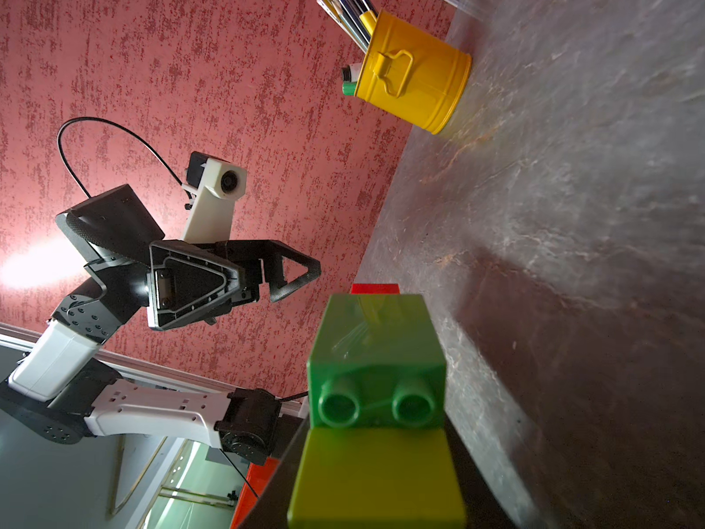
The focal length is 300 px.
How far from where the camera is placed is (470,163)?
25.0 centimetres

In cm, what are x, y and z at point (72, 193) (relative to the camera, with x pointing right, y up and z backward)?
(-60.9, 14.6, -69.0)

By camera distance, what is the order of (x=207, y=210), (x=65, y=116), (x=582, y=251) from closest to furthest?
(x=582, y=251) → (x=207, y=210) → (x=65, y=116)

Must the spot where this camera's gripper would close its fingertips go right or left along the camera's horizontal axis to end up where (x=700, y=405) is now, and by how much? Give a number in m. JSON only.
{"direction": "right", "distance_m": 0.081}

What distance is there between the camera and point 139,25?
58.7 cm

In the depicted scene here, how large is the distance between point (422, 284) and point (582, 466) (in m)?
0.19

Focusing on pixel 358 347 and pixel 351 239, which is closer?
pixel 358 347

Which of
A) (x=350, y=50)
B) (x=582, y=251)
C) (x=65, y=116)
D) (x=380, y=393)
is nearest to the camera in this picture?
(x=380, y=393)

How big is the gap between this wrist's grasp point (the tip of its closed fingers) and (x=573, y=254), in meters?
0.10

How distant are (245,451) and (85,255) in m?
0.32

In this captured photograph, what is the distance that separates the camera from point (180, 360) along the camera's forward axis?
0.84 meters

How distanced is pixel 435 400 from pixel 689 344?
0.07 metres

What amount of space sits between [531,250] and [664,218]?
58 mm

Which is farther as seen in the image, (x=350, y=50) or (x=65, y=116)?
(x=65, y=116)

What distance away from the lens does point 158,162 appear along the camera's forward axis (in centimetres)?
66.8

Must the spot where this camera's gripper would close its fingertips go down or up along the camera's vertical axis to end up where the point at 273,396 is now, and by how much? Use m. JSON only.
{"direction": "down", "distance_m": 0.161}

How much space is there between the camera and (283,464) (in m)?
0.08

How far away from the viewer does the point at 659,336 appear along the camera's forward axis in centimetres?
8.2

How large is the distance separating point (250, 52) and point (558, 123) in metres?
0.63

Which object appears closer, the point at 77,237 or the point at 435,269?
the point at 435,269

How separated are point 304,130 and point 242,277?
0.50 metres

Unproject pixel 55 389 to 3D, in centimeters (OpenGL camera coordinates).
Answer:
(-38.6, -15.1, -41.9)

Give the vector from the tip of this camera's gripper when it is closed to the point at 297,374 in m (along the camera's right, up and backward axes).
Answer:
(-0.158, -0.237, -0.756)

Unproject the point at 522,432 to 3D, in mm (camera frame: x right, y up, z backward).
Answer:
(71, -65, -120)

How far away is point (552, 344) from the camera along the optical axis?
0.12m

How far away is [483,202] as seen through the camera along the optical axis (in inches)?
8.23

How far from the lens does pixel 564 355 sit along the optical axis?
0.11 metres
